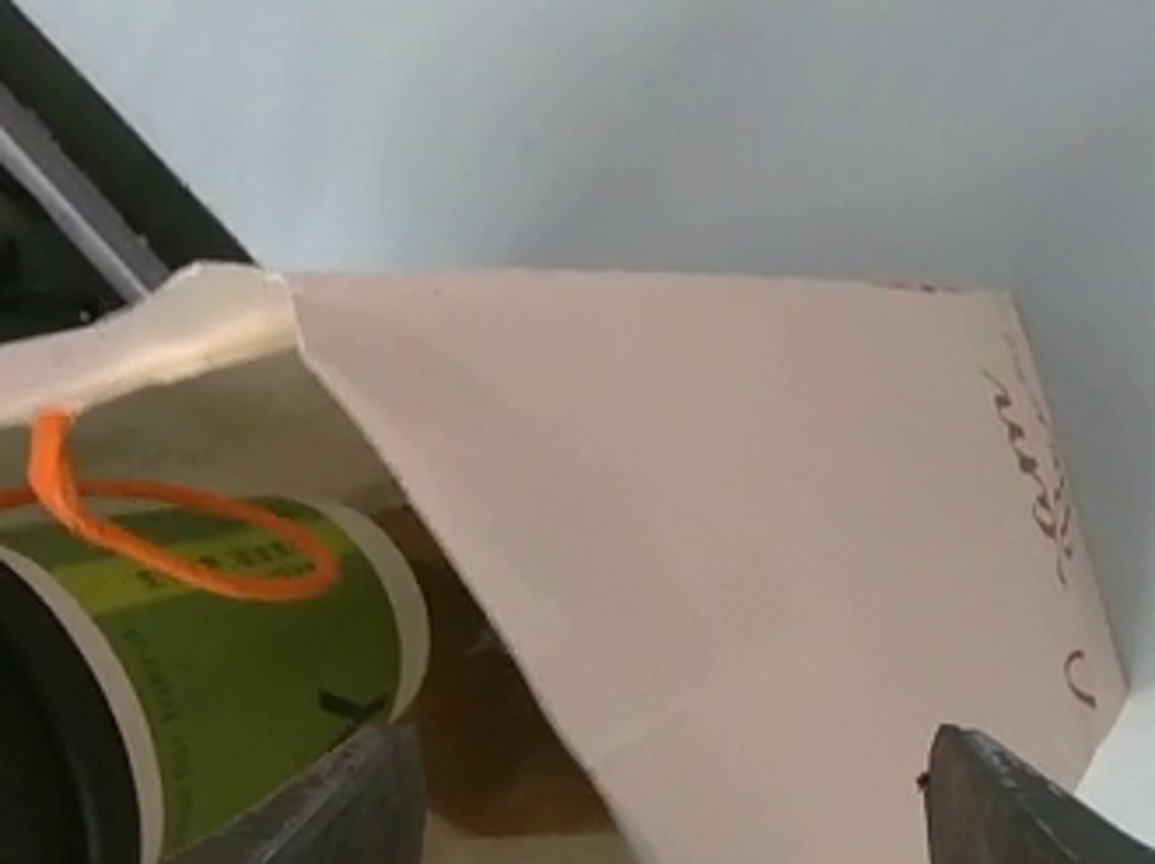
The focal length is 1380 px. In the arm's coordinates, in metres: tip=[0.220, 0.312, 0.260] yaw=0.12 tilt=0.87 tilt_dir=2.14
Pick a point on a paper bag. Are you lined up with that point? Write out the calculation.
Paper bag: at (757, 522)
Going straight down, the gripper lands at: (952, 616)
Offset right in the picture ≈ -0.013 m
Offset up in the picture ≈ 0.021 m
Picture right, in the arm's axes = (cos(yaw), sin(yaw)) = (cos(0.12), sin(0.12)) = (0.993, 0.120)
Picture up, in the arm's axes = (-sin(yaw), cos(yaw)) = (-0.120, 0.993)
Move = offset right × picture right + offset up × picture up = -0.013 × (0.993, 0.120) + 0.021 × (-0.120, 0.993) = (-0.015, 0.019) m
Goal = tip + move = (0.220, 0.312) + (-0.015, 0.019) = (0.205, 0.331) m
Length of the move = √((-0.015)² + 0.019²) = 0.024 m
Lined up (within 0.02 m)? 0.024 ≥ 0.02, so no
